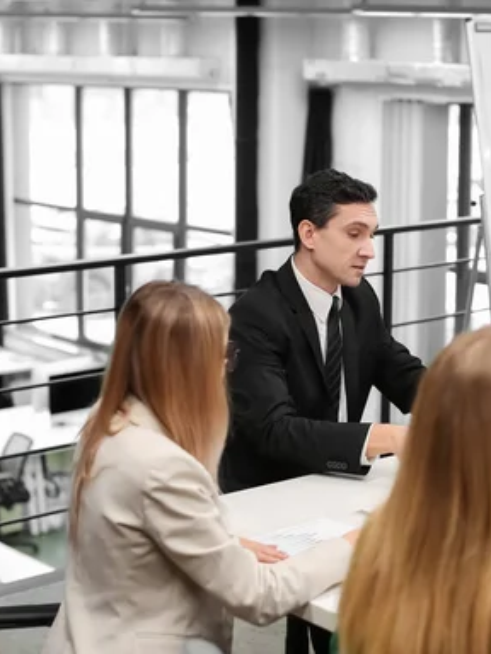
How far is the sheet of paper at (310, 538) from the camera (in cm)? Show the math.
Edges: (255, 537), (356, 524)
Physical size ≈ 17.3 cm
Size in the image = √((356 - 255)² + (537 - 524)²) = 102 px
Focal length ≈ 1360 px
Distance from the camera = focal length · physical size / size in the image = 1360 · 17.3 / 102 = 230.7 cm
